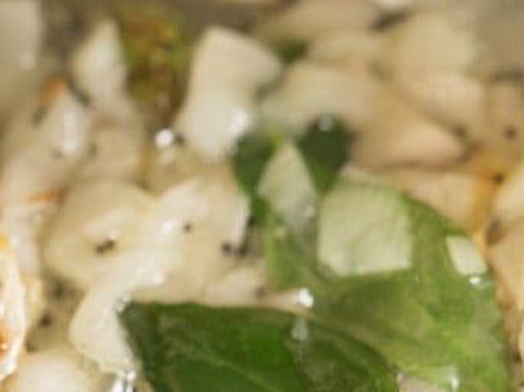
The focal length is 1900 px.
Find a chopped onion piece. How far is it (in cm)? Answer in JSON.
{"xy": [224, 88], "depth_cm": 29.4}
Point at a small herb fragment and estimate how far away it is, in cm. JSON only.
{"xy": [268, 379], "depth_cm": 25.6}
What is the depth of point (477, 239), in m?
0.271
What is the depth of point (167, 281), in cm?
27.3
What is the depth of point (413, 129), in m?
0.286
